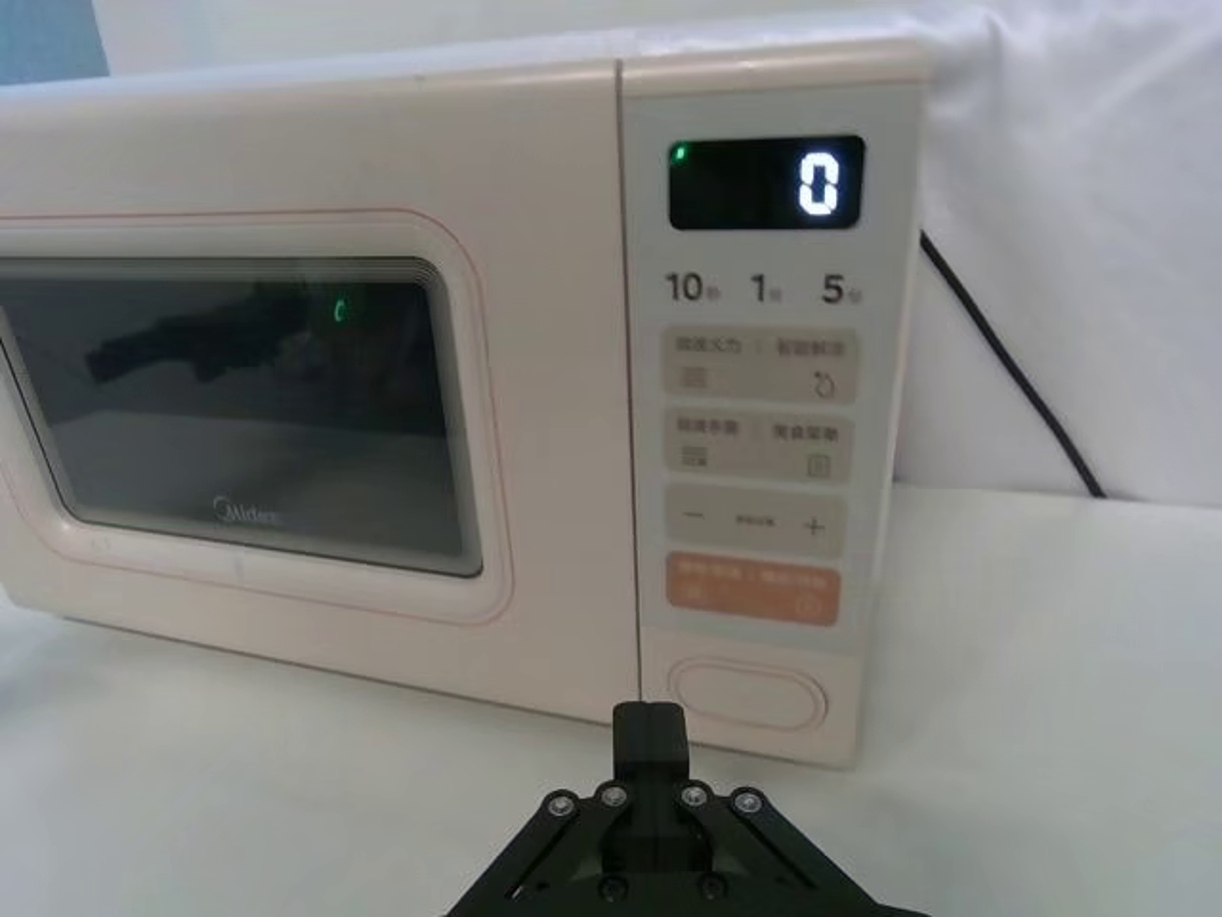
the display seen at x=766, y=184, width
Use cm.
2.4
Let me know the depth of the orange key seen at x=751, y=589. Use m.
0.260
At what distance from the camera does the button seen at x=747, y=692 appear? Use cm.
27.8
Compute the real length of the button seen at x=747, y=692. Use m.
0.059
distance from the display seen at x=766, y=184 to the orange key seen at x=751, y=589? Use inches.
5.2
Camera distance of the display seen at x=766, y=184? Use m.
0.206
